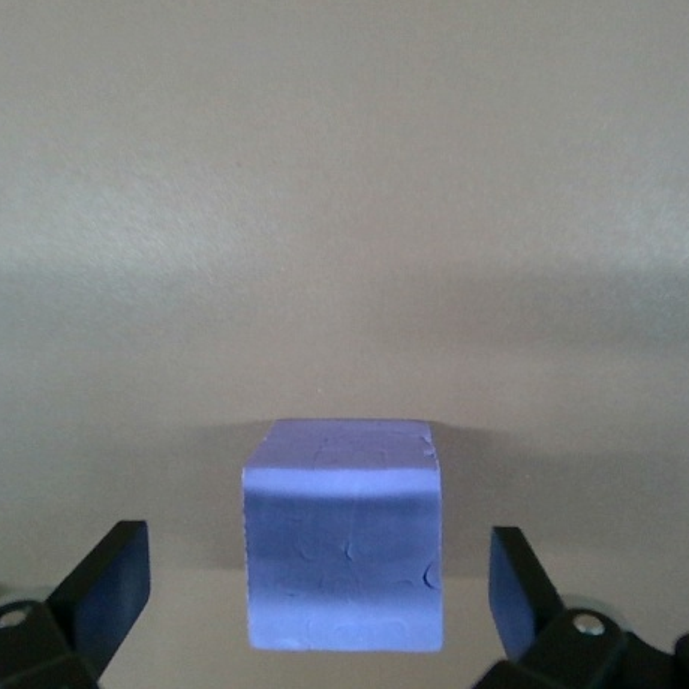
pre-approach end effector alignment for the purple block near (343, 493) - Right 0.3 inches / up 0.6 inches
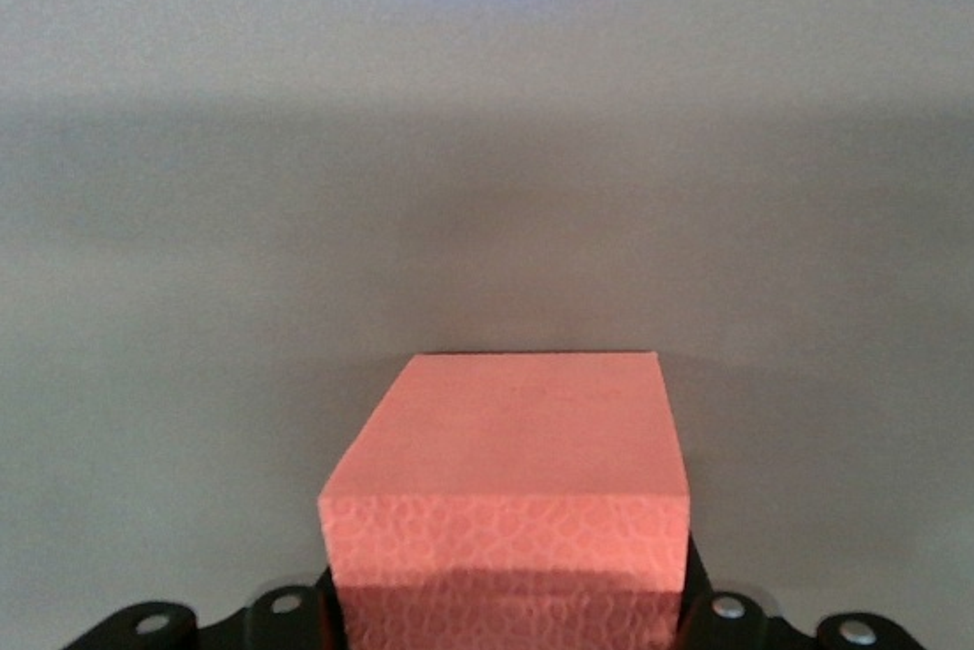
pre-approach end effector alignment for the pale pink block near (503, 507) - Left 0.0 inches / up 1.4 inches
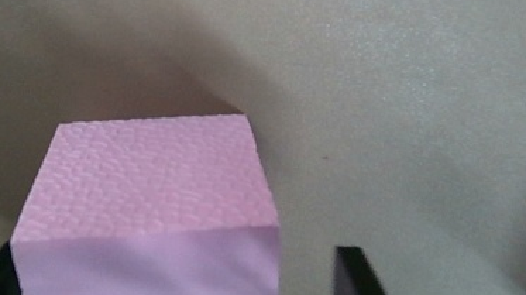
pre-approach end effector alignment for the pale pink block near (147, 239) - Left 0.2 inches / up 1.3 inches
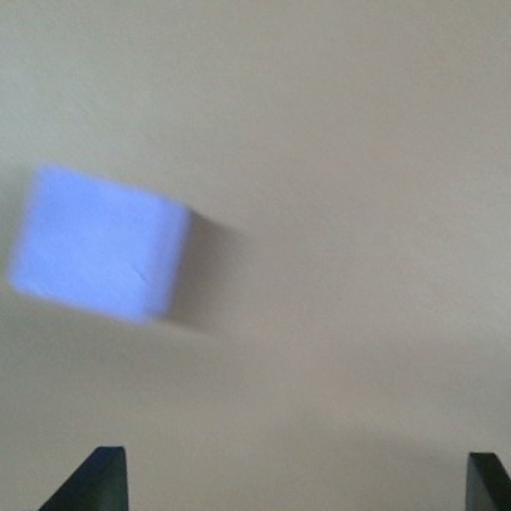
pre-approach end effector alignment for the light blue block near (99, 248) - Left 3.8 inches / up 2.4 inches
